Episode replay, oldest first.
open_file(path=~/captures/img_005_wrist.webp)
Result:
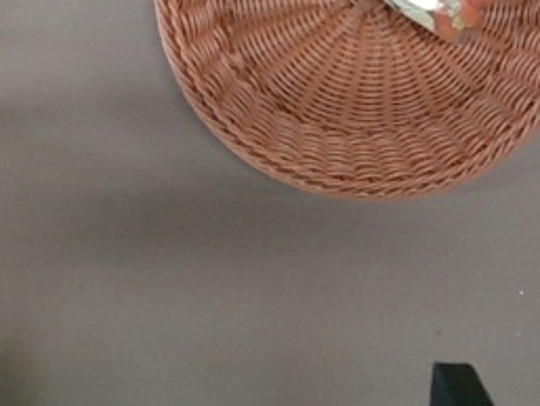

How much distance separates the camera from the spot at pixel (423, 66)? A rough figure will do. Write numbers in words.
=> Five hundred eighty-three millimetres.
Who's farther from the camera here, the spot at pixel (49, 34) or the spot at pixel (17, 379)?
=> The spot at pixel (17, 379).
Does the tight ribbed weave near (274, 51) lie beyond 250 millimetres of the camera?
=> Yes.
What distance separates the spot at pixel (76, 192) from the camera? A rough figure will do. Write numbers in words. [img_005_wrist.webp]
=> Six hundred thirty-eight millimetres.
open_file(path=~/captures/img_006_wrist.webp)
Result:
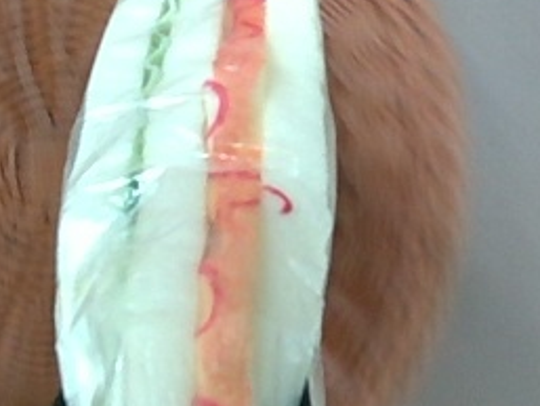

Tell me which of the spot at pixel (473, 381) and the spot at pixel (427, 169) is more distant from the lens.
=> The spot at pixel (473, 381).
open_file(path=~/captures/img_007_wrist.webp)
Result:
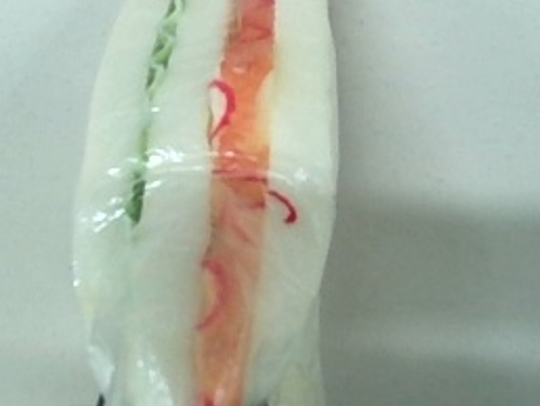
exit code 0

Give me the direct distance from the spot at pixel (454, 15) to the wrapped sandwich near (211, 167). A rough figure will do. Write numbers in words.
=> One hundred fifteen millimetres.
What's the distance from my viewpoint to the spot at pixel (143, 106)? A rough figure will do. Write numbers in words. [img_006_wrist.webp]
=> One hundred forty-seven millimetres.
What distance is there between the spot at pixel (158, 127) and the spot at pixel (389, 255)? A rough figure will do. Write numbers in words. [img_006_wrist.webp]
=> One hundred fifty-seven millimetres.
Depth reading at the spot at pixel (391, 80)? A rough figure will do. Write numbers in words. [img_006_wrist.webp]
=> Two hundred seventy-two millimetres.
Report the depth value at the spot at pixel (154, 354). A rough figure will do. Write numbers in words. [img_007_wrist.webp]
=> One hundred twenty-seven millimetres.
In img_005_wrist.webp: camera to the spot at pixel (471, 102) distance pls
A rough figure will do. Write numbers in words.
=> Five hundred eighty-seven millimetres.
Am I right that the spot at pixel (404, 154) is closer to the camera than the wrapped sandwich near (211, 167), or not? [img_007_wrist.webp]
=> No.
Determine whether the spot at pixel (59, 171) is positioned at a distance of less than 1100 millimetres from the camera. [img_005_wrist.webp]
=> Yes.
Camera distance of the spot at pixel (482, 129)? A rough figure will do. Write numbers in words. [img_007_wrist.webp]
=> Two hundred thirty millimetres.
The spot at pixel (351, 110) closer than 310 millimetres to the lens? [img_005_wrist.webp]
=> No.
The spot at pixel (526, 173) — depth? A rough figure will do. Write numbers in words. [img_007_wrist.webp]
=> Two hundred thirty-one millimetres.
